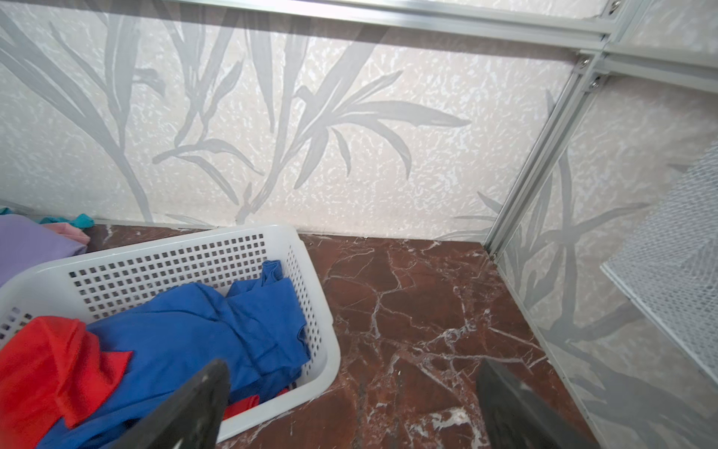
In this image, the depth of the surface at x=113, y=413 is roughly 22.4 centimetres.
In this image, the depth of the surface at x=514, y=195 is roughly 53.7 centimetres.
In this image, the depth of the surface at x=164, y=36 is roughly 38.5 centimetres.
In this image, the depth of the surface at x=272, y=42 is roughly 39.2 centimetres.
In this image, the depth of the surface at x=67, y=419 is roughly 21.5 centimetres.
In this image, the depth of the surface at x=398, y=148 is roughly 49.7 centimetres.
